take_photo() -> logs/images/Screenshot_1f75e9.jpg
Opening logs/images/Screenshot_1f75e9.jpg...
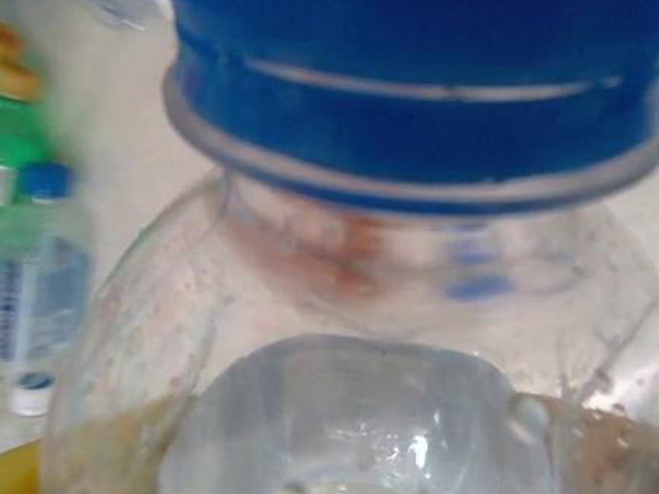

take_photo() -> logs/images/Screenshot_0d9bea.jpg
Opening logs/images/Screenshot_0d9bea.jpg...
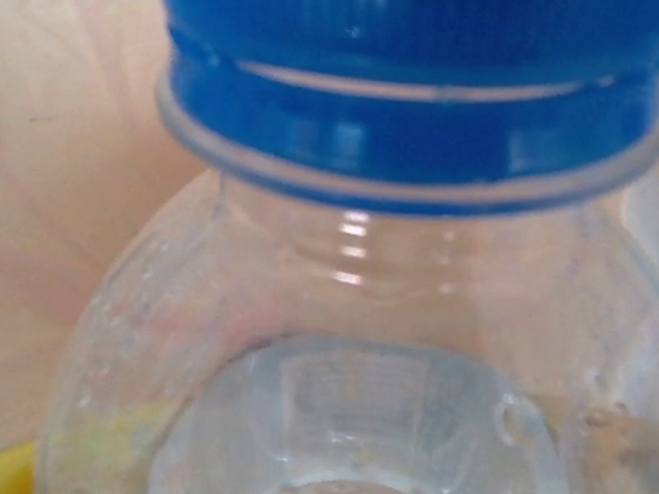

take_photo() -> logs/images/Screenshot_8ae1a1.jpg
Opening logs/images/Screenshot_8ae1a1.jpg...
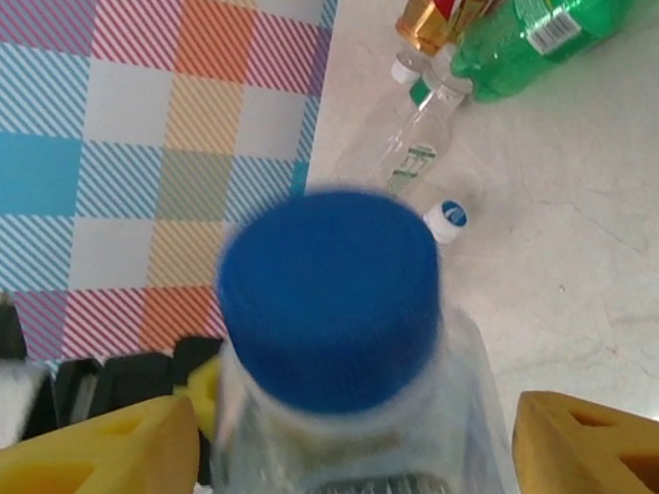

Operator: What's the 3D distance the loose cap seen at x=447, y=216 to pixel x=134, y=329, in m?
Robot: 0.446
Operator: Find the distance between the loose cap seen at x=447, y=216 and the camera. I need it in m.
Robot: 0.445
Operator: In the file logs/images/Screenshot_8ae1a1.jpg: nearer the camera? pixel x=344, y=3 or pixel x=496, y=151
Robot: pixel x=496, y=151
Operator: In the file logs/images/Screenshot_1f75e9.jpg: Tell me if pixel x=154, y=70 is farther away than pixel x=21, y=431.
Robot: no
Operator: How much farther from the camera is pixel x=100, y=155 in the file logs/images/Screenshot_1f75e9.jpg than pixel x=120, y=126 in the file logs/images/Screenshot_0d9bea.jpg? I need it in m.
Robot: 0.118
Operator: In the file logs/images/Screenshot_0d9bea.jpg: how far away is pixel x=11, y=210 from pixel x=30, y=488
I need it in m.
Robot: 0.220
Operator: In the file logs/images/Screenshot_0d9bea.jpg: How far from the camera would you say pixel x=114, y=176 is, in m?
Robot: 0.328
